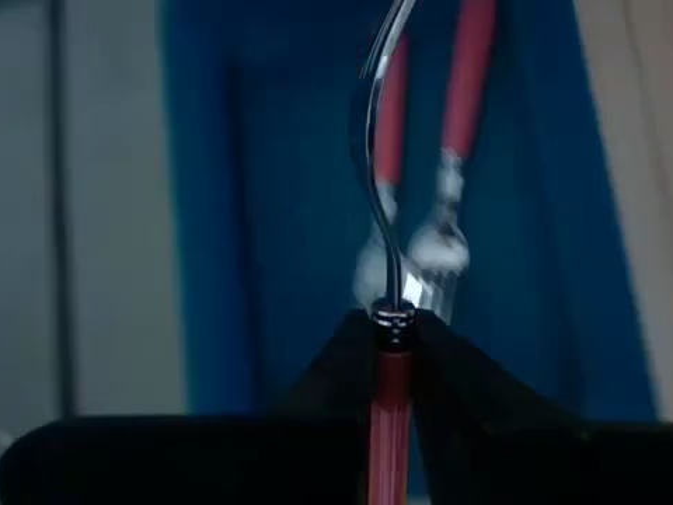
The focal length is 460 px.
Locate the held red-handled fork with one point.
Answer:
[390,253]

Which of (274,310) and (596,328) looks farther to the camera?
(274,310)

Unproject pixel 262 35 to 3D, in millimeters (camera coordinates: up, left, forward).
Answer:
(127, 43, 268)

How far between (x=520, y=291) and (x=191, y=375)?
0.534ft

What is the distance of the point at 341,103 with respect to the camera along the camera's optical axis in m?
0.265

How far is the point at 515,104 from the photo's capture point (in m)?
0.235

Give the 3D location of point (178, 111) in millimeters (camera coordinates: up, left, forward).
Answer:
(71, 79, 233)

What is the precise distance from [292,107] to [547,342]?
0.194 m

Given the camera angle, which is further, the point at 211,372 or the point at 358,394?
the point at 211,372

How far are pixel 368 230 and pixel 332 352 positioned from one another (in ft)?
0.570

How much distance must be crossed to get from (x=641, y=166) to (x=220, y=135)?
0.729 ft

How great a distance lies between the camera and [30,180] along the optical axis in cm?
33.0

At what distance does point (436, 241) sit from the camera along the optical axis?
0.233 m

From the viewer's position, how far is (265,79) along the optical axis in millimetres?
281

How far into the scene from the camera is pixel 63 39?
13.15 inches

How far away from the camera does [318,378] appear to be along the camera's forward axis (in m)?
0.070

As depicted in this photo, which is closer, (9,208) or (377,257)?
(377,257)

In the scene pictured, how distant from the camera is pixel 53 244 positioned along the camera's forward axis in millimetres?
319
